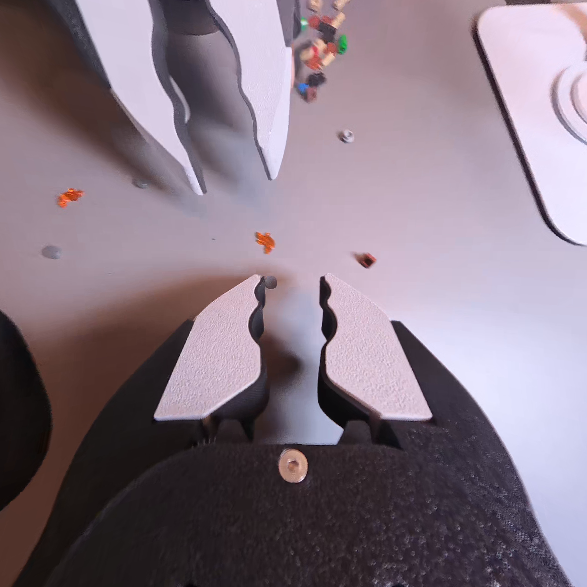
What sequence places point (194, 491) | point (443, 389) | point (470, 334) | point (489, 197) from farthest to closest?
point (489, 197) > point (470, 334) > point (443, 389) > point (194, 491)

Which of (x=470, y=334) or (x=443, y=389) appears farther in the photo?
(x=470, y=334)

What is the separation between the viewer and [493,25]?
0.218 meters

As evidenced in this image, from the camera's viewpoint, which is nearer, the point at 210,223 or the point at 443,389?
the point at 443,389

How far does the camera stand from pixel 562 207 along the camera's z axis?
190 mm

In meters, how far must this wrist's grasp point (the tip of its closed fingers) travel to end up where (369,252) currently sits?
0.066

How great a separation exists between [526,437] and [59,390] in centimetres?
29.0

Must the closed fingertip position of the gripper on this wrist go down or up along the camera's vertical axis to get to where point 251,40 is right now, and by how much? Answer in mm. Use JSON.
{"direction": "up", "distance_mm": 99}

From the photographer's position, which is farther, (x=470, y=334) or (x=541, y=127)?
(x=541, y=127)

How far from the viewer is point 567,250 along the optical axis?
7.39 inches

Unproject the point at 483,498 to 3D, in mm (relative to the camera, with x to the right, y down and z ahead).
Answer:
(37, 40, 48)

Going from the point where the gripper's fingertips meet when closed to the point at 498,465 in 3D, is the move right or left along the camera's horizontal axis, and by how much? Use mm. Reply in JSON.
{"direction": "right", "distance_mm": 45}

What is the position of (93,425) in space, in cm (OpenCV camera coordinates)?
(-4.9, 3.2, 6.0)

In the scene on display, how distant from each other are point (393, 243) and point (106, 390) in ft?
0.681

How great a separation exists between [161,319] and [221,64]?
0.657ft

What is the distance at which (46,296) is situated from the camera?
0.498 feet

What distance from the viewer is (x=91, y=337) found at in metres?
0.150

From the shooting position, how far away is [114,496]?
0.159 ft

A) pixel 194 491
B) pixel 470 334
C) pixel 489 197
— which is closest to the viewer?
pixel 194 491

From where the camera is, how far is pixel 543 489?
0.155m

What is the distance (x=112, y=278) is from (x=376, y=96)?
240 mm

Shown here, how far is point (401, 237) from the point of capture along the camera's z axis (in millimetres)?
179

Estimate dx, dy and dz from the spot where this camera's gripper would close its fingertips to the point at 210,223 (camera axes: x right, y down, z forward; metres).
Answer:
(-0.057, -0.040, 0.025)

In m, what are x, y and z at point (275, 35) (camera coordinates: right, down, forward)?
(-0.008, -0.109, 0.104)

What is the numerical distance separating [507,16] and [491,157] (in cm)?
14.5

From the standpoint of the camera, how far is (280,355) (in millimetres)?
157

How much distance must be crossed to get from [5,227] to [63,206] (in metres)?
0.036
